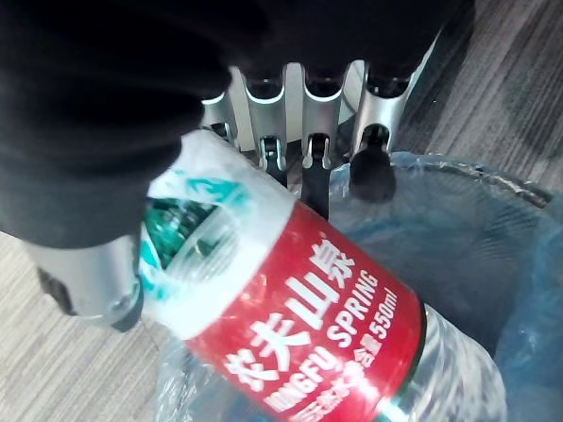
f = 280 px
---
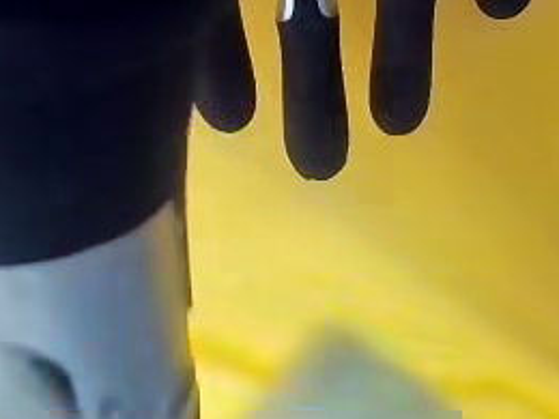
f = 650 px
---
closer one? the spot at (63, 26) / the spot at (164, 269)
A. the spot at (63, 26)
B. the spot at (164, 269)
A
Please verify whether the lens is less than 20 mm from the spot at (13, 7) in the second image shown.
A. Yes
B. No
B
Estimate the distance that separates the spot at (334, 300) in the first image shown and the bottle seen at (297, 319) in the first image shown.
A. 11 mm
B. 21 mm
A
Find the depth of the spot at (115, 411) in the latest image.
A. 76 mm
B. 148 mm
A
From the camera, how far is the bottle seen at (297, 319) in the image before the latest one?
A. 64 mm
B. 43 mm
A
